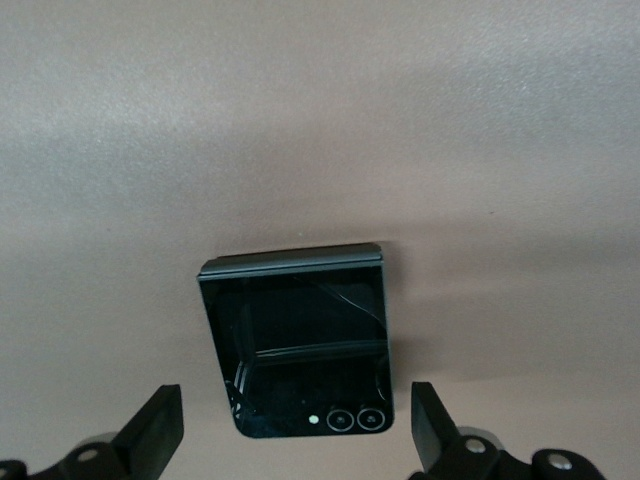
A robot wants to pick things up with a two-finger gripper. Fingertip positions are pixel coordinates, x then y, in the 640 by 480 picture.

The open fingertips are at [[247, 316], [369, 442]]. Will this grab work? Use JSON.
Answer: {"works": false, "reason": "finger_hits_object"}

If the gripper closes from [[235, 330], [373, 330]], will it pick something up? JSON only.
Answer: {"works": false, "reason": "too_narrow"}

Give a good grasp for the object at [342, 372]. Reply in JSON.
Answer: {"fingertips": [[203, 347], [412, 333]]}

